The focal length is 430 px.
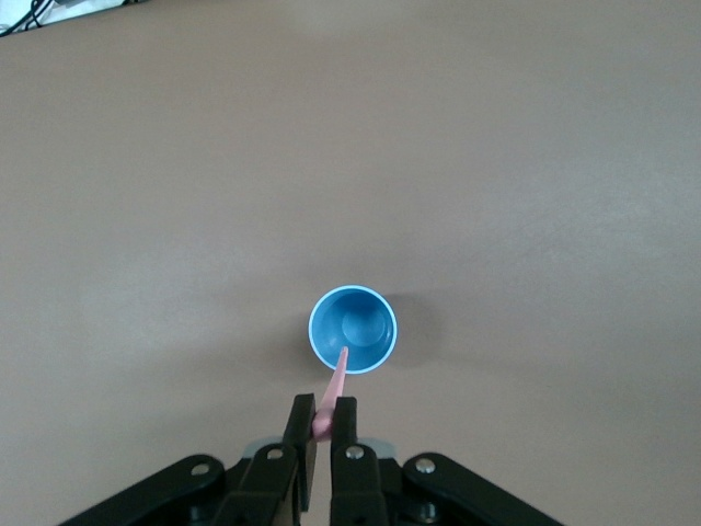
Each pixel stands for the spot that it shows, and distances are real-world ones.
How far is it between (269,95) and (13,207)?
0.376 m

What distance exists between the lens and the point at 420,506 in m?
0.105

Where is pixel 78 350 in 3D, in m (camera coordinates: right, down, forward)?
(-0.345, 0.107, 0.528)

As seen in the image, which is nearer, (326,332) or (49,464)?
(326,332)

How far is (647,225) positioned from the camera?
0.450 meters

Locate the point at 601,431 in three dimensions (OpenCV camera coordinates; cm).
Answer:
(25.9, 17.4, 43.8)

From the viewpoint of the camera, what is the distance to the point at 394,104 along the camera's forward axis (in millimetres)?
500

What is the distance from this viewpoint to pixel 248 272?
0.506 meters

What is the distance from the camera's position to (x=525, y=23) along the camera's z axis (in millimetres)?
487

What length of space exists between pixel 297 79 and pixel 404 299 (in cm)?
29.9

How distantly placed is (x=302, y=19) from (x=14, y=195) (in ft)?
1.465

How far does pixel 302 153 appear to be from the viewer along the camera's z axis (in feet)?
1.674

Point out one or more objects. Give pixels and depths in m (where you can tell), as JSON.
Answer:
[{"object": "cup", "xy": [352, 330], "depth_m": 0.471}, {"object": "chopstick", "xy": [333, 388]}]

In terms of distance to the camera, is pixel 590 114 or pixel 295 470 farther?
pixel 590 114

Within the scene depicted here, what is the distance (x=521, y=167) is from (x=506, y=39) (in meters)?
0.153

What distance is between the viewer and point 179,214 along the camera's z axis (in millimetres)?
525

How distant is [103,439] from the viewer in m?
0.512
